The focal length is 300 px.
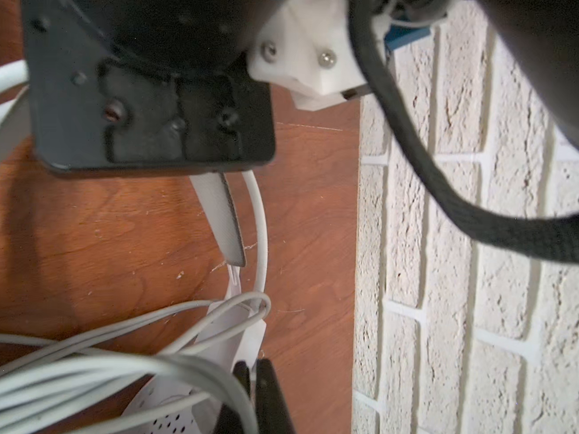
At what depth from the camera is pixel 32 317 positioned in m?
0.140

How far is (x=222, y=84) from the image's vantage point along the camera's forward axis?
0.085 meters

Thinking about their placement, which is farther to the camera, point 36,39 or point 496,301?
point 496,301

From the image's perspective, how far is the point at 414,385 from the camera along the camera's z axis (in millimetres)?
401

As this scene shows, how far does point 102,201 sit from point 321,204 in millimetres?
210

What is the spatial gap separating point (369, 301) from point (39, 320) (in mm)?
368

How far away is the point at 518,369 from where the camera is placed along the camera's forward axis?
331mm

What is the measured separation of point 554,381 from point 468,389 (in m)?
0.075

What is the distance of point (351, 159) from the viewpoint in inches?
13.82

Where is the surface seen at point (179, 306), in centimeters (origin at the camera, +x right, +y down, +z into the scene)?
(-7.7, 5.8, 20.1)

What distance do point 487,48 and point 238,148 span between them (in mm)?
328

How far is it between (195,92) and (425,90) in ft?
1.091

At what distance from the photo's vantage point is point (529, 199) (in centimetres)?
30.8

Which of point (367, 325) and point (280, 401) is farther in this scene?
point (367, 325)

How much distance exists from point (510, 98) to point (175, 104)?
1.104 ft

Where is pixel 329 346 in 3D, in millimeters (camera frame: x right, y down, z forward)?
(43, 138, 355)

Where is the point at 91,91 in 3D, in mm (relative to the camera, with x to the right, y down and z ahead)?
(-48, -28, 65)

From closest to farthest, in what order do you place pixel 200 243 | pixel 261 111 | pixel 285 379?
pixel 261 111 → pixel 200 243 → pixel 285 379

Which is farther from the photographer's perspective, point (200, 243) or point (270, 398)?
point (200, 243)

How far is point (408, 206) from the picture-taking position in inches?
14.76

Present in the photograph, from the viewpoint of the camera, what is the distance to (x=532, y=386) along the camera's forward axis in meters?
0.326

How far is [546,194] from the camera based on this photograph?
0.983ft

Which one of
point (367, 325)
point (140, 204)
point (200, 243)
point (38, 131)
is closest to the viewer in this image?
point (38, 131)
